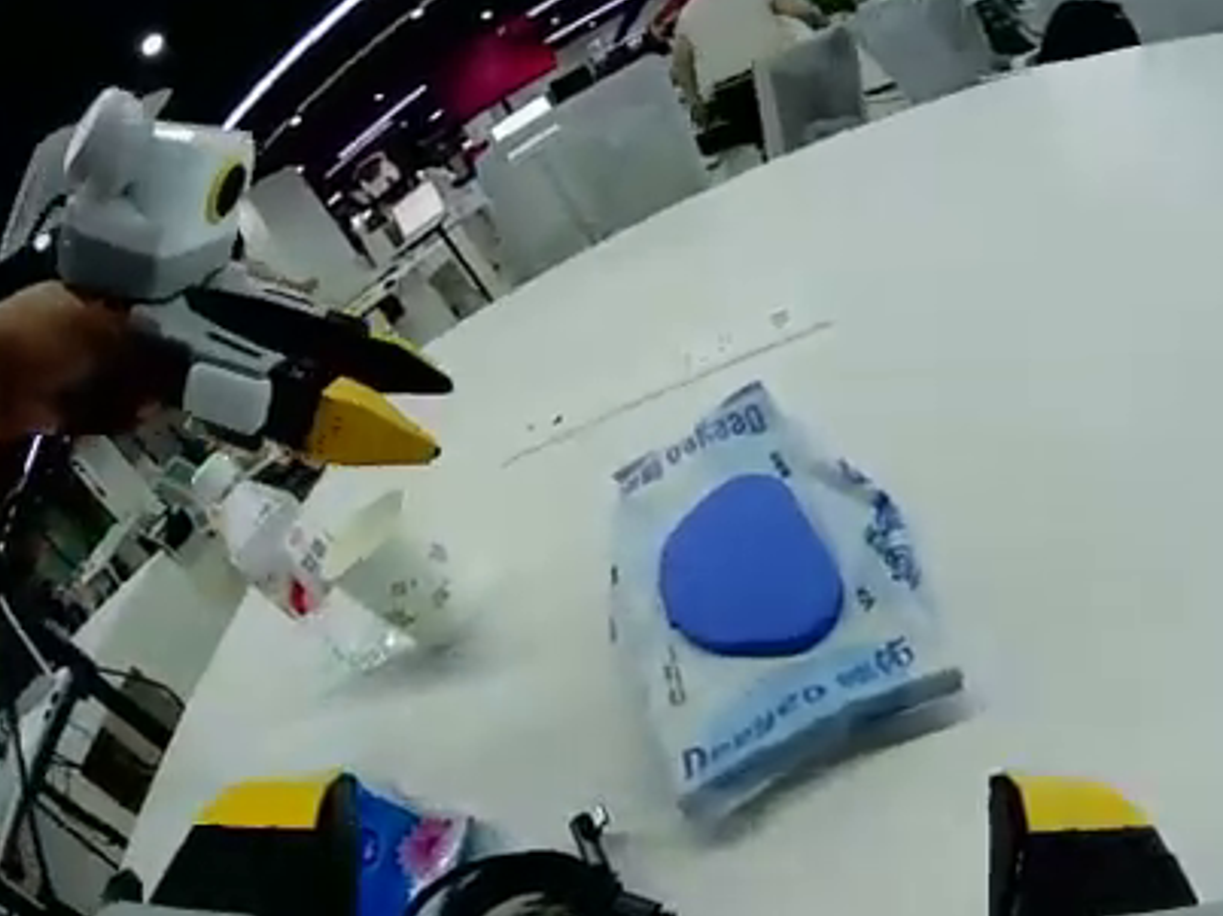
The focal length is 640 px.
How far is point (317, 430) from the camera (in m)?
0.22
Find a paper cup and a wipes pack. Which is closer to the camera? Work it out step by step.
Paper cup: at (378, 561), depth ≈ 35.3 cm
Wipes pack: at (771, 604), depth ≈ 26.3 cm
Comparison: 26.3 < 35.3
Closer: wipes pack
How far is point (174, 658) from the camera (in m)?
1.60
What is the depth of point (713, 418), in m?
0.37
